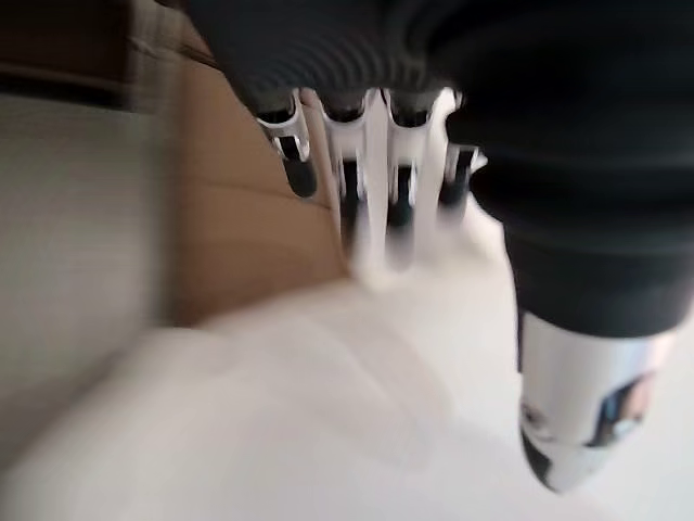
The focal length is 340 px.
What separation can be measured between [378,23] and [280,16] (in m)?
0.017

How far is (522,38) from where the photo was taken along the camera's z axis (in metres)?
0.045

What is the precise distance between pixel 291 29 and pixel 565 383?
3.39 inches

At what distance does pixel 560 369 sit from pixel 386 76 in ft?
0.227

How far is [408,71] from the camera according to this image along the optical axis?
0.217 ft

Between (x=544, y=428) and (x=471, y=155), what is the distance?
108 mm

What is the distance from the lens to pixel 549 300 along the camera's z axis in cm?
6.5

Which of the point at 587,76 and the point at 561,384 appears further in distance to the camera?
the point at 561,384

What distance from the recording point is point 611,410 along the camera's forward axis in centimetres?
6.8

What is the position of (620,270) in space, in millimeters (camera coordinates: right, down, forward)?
(43, -1, 55)

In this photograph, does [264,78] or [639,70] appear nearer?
[639,70]

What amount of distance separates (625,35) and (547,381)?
2.42 inches

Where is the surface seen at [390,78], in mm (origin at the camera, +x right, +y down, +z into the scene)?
(7, -41, 69)

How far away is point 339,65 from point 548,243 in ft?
0.170

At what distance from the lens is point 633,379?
0.064 m

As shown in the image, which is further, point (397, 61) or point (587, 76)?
point (397, 61)

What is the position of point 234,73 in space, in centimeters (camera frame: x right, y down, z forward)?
(-2.6, -4.5, 7.3)

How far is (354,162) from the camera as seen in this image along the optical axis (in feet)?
0.488

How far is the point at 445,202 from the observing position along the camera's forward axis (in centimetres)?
18.4

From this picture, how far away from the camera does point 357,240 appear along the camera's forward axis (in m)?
0.189

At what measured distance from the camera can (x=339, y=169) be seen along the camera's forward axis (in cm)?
15.4
